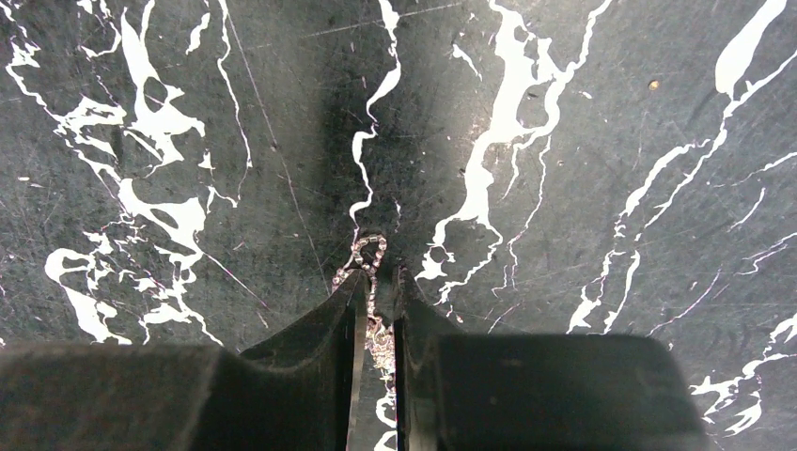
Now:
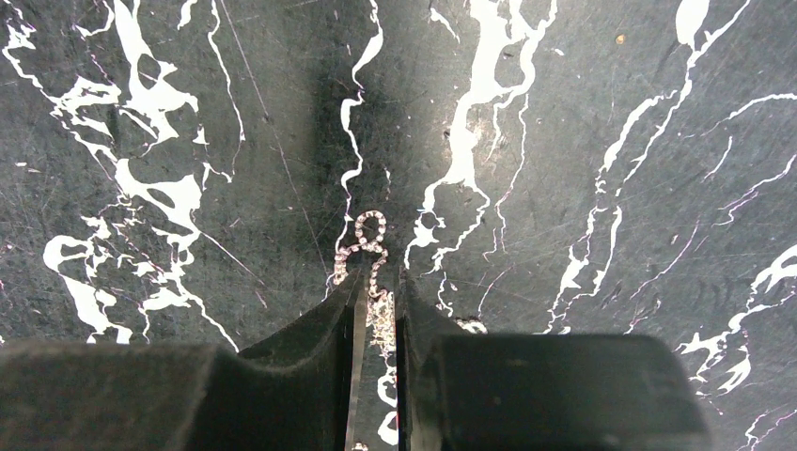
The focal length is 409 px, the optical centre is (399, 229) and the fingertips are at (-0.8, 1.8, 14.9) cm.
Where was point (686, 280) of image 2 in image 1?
[702, 325]
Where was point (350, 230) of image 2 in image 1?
[355, 259]
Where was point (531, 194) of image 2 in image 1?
[546, 235]
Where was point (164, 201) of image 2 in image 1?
[168, 221]
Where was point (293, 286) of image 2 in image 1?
[296, 309]
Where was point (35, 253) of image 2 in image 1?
[37, 263]
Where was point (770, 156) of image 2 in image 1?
out of view
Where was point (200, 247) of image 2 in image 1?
[203, 267]
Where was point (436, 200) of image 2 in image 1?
[447, 235]
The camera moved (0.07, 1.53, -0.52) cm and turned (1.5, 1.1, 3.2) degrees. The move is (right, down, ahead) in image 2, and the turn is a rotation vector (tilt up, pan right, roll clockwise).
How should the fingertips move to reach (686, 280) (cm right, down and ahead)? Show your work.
In image 1: (702, 325)
Lens distortion: small
Corrected for the turn = (702, 325) rotated by (-1.5, -1.1, -3.2) degrees = (697, 318)
Disparity in y = 318 − 280 = 38 px
Pixels from centre = 318 − 229 = 89 px
Depth = (focal length × move down − pixels from centre × move ahead) / disparity = (409 × 1.53 − 89 × (-0.52)) / 38 = (625.77 − (-46.28)) / 38 = 672.05 / 38 = 17.7 cm
Right of the camera ≈ 12.6 cm
Down from the camera ≈ 2.2 cm
Offset = (right, down, depth) − fingertips = (12.6, 2.2, 17.7) − (-0.8, 1.8, 14.9) = (13.4, 0.4, 2.8) cm
Would closing now pinch that exact spot? no
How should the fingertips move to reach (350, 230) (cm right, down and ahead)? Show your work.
In image 1: (355, 259)
Lens distortion: small
Corrected for the turn = (355, 259) rotated by (-1.5, -1.1, -3.2) degrees = (349, 273)
Disparity in y = 273 − 230 = 43 px
Pixels from centre = 273 − 229 = 44 px
Depth = (focal length × move down − pixels from centre × move ahead) / disparity = (409 × 1.53 − 44 × (-0.52)) / 43 = (625.77 − (-22.88)) / 43 = 648.65 / 43 = 15.1 cm
Right of the camera = (x − centre x) × depth / focal length = (350 − 399) × 15.1 / 409 = -1.8 cm
Down from the camera = (y − centre y) × depth / focal length = (230 − 229) × 15.1 / 409 = 0.0 cm
Offset = (right, down, depth) − fingertips = (-1.8, 0.0, 15.1) − (-0.8, 1.8, 14.9) = (-1.0, -1.8, 0.2) cm
Would closing now pinch that exact spot? maybe
